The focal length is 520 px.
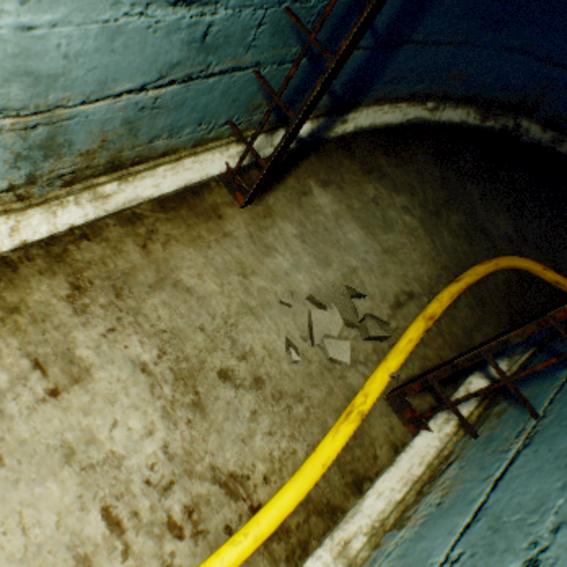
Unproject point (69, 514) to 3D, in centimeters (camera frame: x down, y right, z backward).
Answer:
(71, -67, -167)

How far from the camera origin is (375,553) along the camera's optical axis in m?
1.81

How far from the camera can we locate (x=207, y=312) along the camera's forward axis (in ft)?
7.21

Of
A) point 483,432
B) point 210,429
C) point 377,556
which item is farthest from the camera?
point 483,432

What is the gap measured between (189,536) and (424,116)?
297 cm

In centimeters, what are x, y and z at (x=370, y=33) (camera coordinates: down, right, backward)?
(-122, 42, -245)

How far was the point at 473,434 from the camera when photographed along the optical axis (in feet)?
6.90

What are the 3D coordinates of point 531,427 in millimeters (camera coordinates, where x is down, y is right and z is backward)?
(487, 852, -1829)

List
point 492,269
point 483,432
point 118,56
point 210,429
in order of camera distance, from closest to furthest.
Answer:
1. point 118,56
2. point 210,429
3. point 483,432
4. point 492,269

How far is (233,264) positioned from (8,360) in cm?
98

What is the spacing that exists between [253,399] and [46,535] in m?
0.82

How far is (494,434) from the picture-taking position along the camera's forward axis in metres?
2.01

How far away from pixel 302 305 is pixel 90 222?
994 mm

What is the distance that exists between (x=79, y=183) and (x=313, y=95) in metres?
0.97

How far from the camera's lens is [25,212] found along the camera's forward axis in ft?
6.24

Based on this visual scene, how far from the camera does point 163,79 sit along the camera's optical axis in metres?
1.77

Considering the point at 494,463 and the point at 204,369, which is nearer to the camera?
the point at 494,463

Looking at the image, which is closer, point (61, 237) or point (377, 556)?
point (377, 556)

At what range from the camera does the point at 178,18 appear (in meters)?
1.56

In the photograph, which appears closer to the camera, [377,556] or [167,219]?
[377,556]

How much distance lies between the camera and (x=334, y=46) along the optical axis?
7.74ft

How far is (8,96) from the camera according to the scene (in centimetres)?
142

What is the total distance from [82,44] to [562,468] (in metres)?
1.76
